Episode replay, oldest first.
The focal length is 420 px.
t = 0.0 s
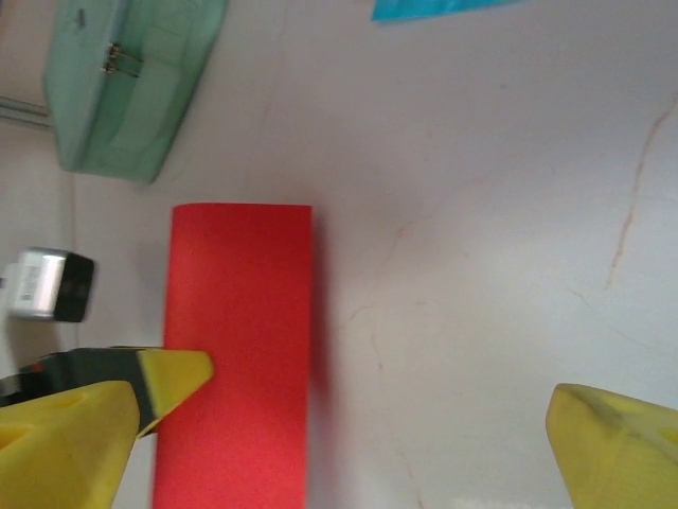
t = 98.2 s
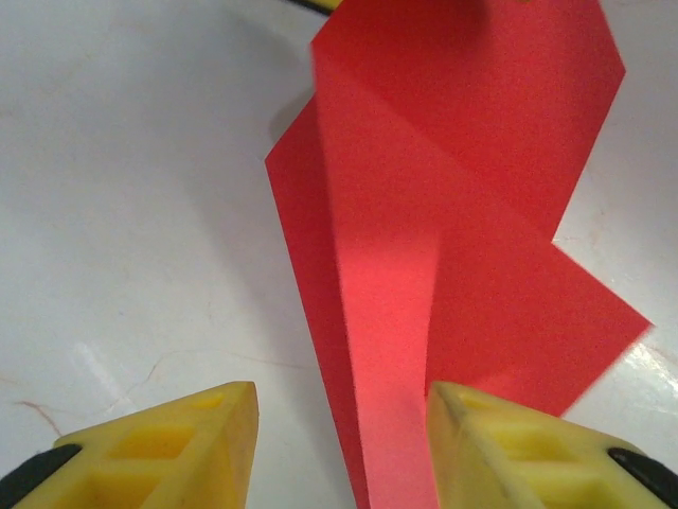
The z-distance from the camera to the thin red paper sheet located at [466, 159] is 146 millimetres.
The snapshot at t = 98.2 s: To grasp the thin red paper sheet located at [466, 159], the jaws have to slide right.
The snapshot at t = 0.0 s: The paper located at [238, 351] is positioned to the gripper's left.
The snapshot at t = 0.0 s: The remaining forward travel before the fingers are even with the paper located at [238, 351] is 123 millimetres.
